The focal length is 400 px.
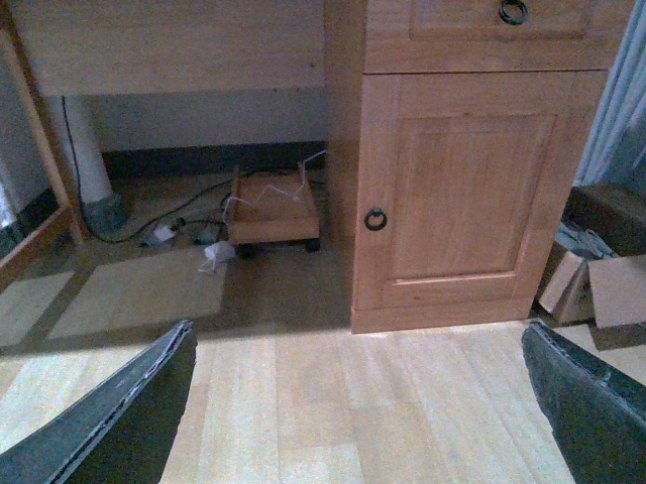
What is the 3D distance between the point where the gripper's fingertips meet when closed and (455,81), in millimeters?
638

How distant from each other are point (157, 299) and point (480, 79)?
873 mm

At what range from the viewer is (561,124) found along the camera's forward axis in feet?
2.280

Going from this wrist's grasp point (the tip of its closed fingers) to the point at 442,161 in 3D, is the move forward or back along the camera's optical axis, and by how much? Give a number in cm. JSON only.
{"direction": "forward", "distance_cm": 60.8}

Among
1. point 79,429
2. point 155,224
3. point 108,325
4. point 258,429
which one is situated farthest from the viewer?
point 155,224

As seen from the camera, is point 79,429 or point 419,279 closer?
point 79,429

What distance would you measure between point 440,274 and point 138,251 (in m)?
0.900

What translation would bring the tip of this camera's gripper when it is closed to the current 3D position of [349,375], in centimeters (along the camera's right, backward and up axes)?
(4.4, -69.5, -23.3)

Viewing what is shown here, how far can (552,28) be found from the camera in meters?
0.607

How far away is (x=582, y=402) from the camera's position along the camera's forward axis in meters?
0.080

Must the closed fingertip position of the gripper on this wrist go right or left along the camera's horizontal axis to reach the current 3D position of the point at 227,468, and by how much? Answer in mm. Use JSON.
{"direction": "left", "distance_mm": 159}

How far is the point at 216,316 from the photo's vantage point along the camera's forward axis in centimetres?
95.8

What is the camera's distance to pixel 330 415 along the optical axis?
713 mm

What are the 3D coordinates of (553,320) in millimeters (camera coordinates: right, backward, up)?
(527, -914, -168)

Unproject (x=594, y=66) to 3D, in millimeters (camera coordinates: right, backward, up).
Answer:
(440, -647, 294)

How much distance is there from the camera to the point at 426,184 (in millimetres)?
728

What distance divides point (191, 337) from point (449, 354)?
2.726ft

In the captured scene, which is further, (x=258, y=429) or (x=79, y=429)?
(x=258, y=429)

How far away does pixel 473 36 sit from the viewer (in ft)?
1.973

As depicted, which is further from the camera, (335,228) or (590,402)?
(335,228)

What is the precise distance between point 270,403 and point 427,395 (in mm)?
294

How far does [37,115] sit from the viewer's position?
3.280 feet

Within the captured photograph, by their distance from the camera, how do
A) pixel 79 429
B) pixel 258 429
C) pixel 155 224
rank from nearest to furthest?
pixel 79 429 < pixel 258 429 < pixel 155 224

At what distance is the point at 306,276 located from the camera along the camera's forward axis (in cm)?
109.4

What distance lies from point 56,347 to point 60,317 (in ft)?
0.371

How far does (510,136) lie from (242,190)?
3.358ft

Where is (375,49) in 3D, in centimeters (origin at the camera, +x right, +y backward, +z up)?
(7.9, -59.9, 29.5)
